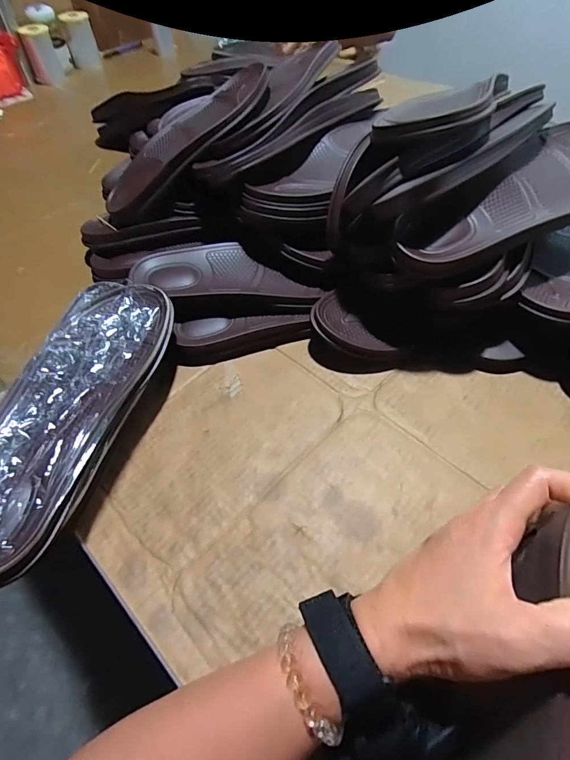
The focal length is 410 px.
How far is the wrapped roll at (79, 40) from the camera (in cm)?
104.3
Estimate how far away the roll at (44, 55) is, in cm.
97.8
